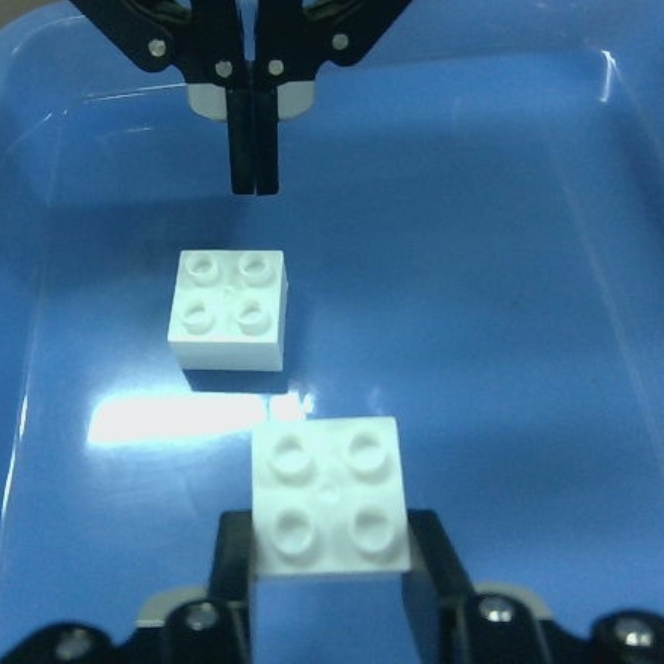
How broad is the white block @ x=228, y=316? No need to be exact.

3 cm

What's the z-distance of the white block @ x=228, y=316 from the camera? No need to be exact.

20 cm

